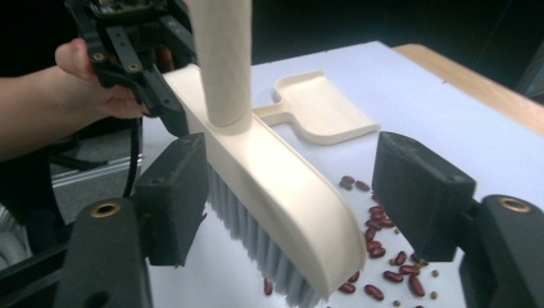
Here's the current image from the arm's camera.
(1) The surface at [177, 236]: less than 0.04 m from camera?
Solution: no
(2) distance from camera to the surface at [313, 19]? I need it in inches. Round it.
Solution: 40 in.
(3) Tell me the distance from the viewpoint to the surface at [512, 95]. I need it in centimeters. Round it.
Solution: 45 cm.
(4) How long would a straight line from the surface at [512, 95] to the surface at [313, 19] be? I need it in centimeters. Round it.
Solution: roughly 72 cm
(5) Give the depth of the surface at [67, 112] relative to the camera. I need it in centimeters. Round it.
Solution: Maybe 28 cm.
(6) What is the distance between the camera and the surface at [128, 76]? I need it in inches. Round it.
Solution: Looks like 6 in.
